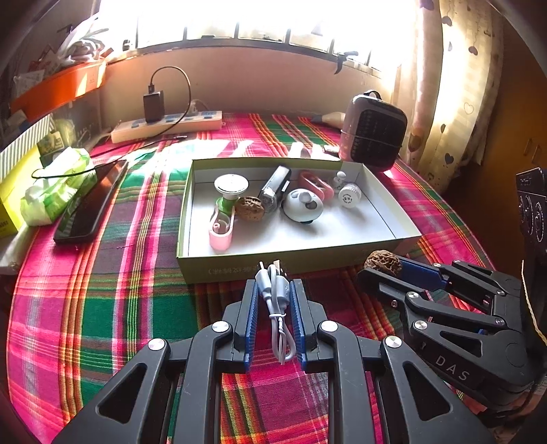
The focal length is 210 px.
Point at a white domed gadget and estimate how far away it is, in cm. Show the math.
Location: (302, 206)
Opposite edges: (285, 197), (320, 214)
Size in the image = √((320 - 285)² + (214 - 197)²) = 39 px
Actual size ≈ 4.3 cm
Depth = focal length · actual size / size in the image = 210 · 4.3 / 39 = 23.2 cm
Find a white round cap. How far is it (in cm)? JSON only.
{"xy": [349, 195], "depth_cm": 24.4}
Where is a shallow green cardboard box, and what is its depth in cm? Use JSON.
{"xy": [290, 262], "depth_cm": 16.2}
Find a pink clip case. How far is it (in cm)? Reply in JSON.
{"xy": [221, 229], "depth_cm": 18.8}
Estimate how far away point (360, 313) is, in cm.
16.1
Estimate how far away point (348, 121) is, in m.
0.29
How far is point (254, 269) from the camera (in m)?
0.16
